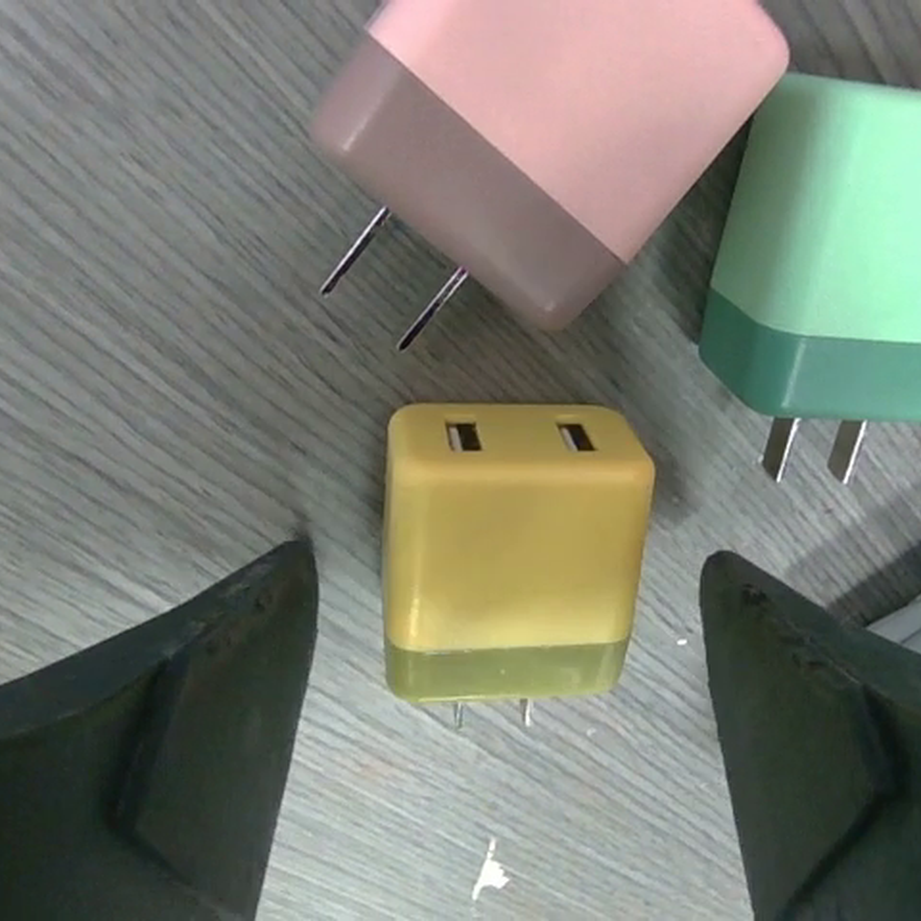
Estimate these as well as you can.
A hand sweeping in sideways from the right side of the frame would come level with which one first, the pink charger at x=559, y=135 or the green charger at x=879, y=231?
[1] the pink charger [2] the green charger
[2] the green charger
Which way would a fan aimed from the pink charger at x=559, y=135 at the green charger at x=879, y=231 push the air, right or left as seen by the camera?
[1] left [2] right
[2] right
In top-left-origin pixel coordinates, would checking whether the y of the pink charger at x=559, y=135 is below the y of the yellow charger plug numerically return true?
[1] no [2] yes
[2] yes
